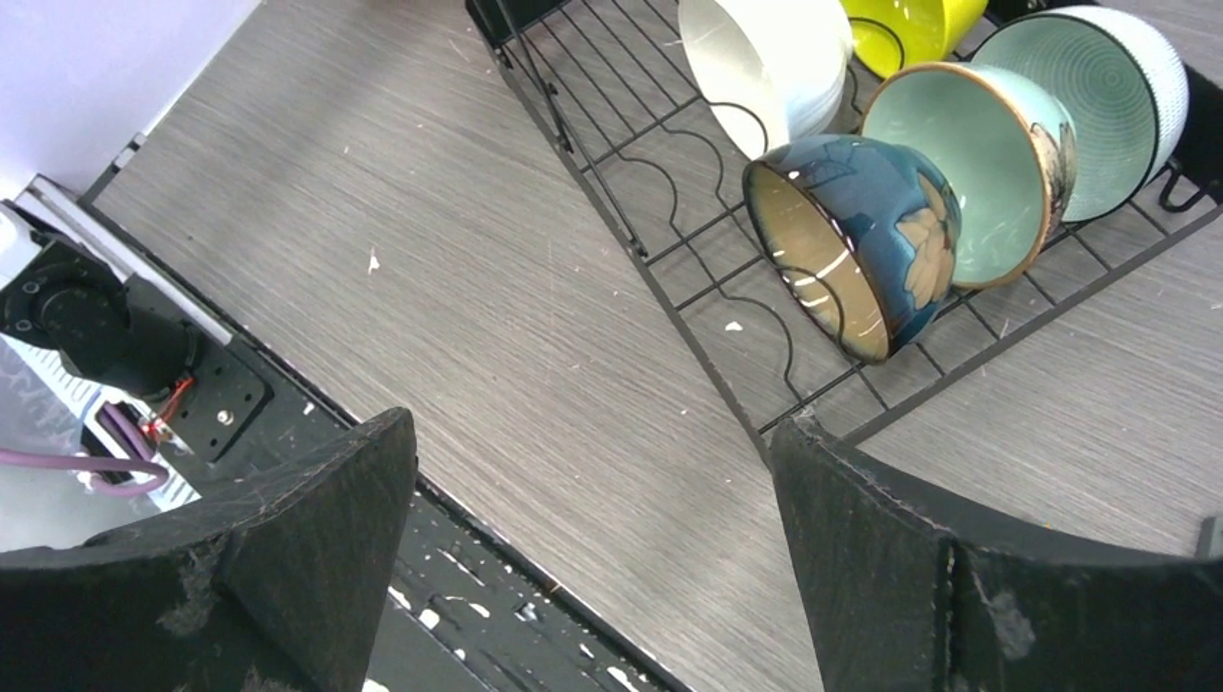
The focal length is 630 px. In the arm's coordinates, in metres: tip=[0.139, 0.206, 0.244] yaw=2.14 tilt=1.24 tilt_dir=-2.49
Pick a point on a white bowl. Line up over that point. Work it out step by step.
White bowl: pixel (766, 46)
Going straight down, the gripper lands at: (697, 522)
Error right in the image ≈ 0.061 m
Error up in the image ≈ 0.222 m
Image right, in the arm's axes = (cos(yaw), sin(yaw)) = (cos(2.14), sin(2.14)) = (-0.539, 0.842)
Image up, in the arm's axes = (-sin(yaw), cos(yaw)) = (-0.842, -0.539)
Move = error right * image right + error up * image up = 0.061 * (-0.539, 0.842) + 0.222 * (-0.842, -0.539) = (-0.220, -0.068) m
Goal = tip + move = (0.139, 0.206) + (-0.220, -0.068) = (-0.081, 0.138) m
Distance to move = sqrt((-0.220)^2 + (-0.068)^2) = 0.230 m
Lined up before the move (within 0.02 m)? 0.230 >= 0.02, so no
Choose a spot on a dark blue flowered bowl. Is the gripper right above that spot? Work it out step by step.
Dark blue flowered bowl: pixel (851, 198)
Going straight down, the gripper lands at: (697, 522)
Error right in the image ≈ 0.087 m
Error up in the image ≈ 0.121 m
Image right, in the arm's axes = (cos(yaw), sin(yaw)) = (cos(2.14), sin(2.14)) = (-0.539, 0.842)
Image up, in the arm's axes = (-sin(yaw), cos(yaw)) = (-0.842, -0.539)
Move = error right * image right + error up * image up = 0.087 * (-0.539, 0.842) + 0.121 * (-0.842, -0.539) = (-0.149, 0.008) m
Goal = tip + move = (0.139, 0.206) + (-0.149, 0.008) = (-0.010, 0.214) m
Distance to move = sqrt((-0.149)^2 + 0.008^2) = 0.149 m
Lined up (within 0.02 m)? 0.149 >= 0.02, so no
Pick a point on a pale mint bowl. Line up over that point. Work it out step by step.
Pale mint bowl: pixel (961, 111)
Going straight down, the gripper lands at: (697, 522)
Error right in the image ≈ 0.151 m
Error up in the image ≈ 0.181 m
Image right, in the arm's axes = (cos(yaw), sin(yaw)) = (cos(2.14), sin(2.14)) = (-0.539, 0.842)
Image up, in the arm's axes = (-sin(yaw), cos(yaw)) = (-0.842, -0.539)
Move = error right * image right + error up * image up = 0.151 * (-0.539, 0.842) + 0.181 * (-0.842, -0.539) = (-0.234, 0.030) m
Goal = tip + move = (0.139, 0.206) + (-0.234, 0.030) = (-0.095, 0.236) m
Distance to move = sqrt((-0.234)^2 + 0.030^2) = 0.236 m
Lined up before the move (within 0.02 m)? 0.236 >= 0.02, so no
